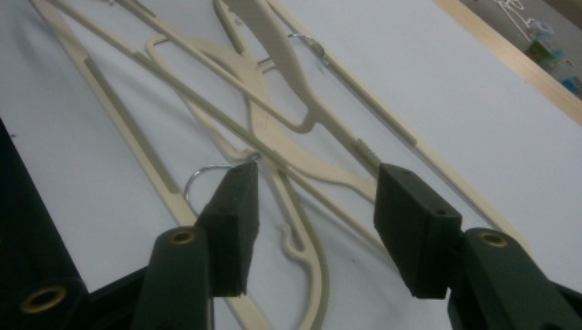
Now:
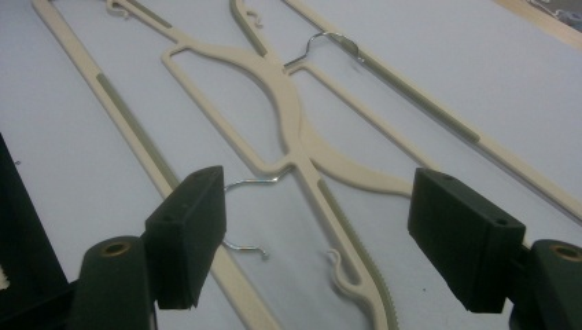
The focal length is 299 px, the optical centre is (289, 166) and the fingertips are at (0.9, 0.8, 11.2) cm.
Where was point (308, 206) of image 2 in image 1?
[268, 189]
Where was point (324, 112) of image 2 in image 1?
[289, 108]
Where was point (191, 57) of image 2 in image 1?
[173, 47]
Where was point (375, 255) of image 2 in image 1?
[319, 229]
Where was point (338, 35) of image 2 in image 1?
[308, 37]
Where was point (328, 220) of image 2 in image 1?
[284, 201]
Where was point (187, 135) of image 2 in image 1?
[169, 122]
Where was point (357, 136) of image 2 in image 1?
[315, 133]
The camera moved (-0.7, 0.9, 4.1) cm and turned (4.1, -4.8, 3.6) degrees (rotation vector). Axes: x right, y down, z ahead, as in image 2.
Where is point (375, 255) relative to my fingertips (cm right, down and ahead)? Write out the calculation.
Same point in image 1: (319, 229)
Lens distortion: small
With the camera's turn undone = (319, 229) rotated by (-4.1, 4.8, -3.6) degrees = (350, 250)
Shift in x = 350 - 375 = -25 px
Pixels from centre = 350 - 289 = 61 px
Depth = (focal length · move right - pixels from centre · move ahead) / shift = (299 · (-0.7) - 61 · 4.1) / (-25) = (-209.3 - 250.1) / (-25) = -459.4 / (-25) = 18.4 cm
Right of the camera = (x - centre x) · depth / focal length = (375 - 289) · 18.4 / 299 = 5.3 cm
Down from the camera = (y - centre y) · depth / focal length = (255 - 166) · 18.4 / 299 = 5.5 cm
Offset = (right, down, depth) - fingertips = (5.3, 5.5, 18.4) - (0.9, 0.8, 11.2) = (4.4, 4.7, 7.2) cm
Between the fingers? no
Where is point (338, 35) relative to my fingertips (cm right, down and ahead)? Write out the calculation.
Same point in image 1: (308, 37)
Lens distortion: small
With the camera's turn undone = (308, 37) rotated by (-4.1, 4.8, -3.6) degrees = (325, 59)
Shift in y = 59 - 35 = 24 px
Pixels from centre = 59 - 166 = -107 px
Depth = (focal length · move down - pixels from centre · move ahead) / shift = (299 · 0.9 - (-107) · 4.1) / 24 = (269.1 - (-438.7)) / 24 = 707.8 / 24 = 29.5 cm
Right of the camera = (x - centre x) · depth / focal length = (338 - 289) · 29.5 / 299 = 4.8 cm
Down from the camera = (y - centre y) · depth / focal length = (35 - 166) · 29.5 / 299 = -12.9 cm
Offset = (right, down, depth) - fingertips = (4.8, -12.9, 29.5) - (0.9, 0.8, 11.2) = (3.9, -13.7, 18.3) cm
Between the fingers? no
